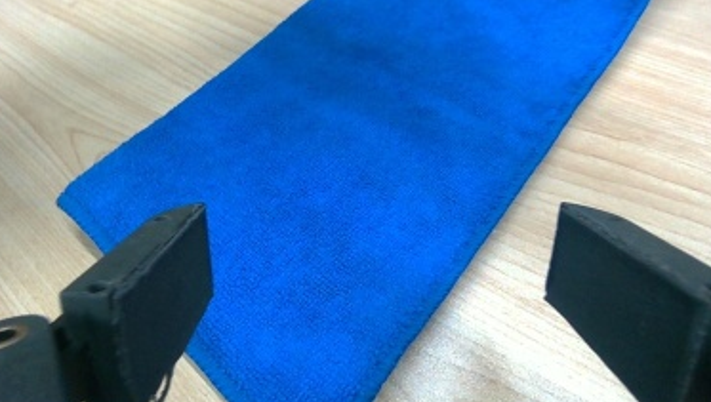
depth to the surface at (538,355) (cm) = 13.7
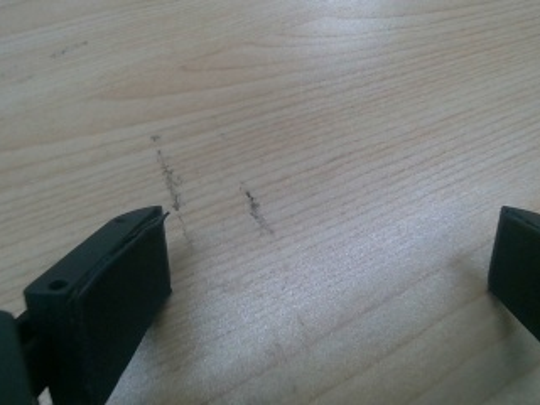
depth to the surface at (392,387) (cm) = 8.7
